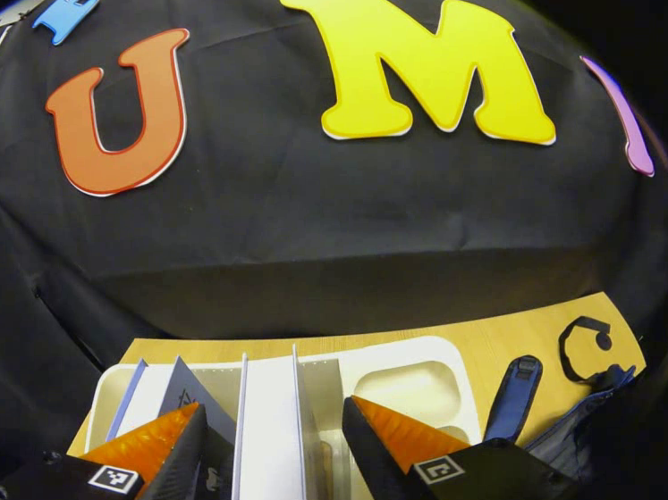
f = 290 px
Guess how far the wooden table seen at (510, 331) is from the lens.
42.1 cm.

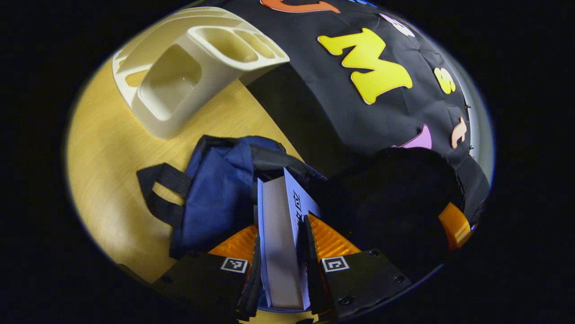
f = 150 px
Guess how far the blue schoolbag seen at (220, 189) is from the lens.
15.3 cm.

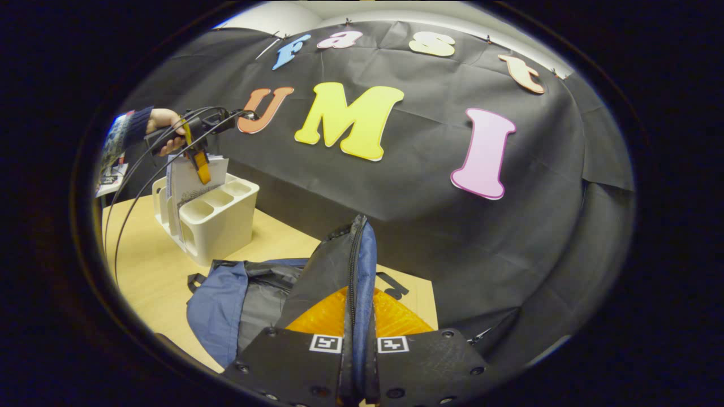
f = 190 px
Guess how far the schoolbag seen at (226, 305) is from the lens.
24.0 cm.

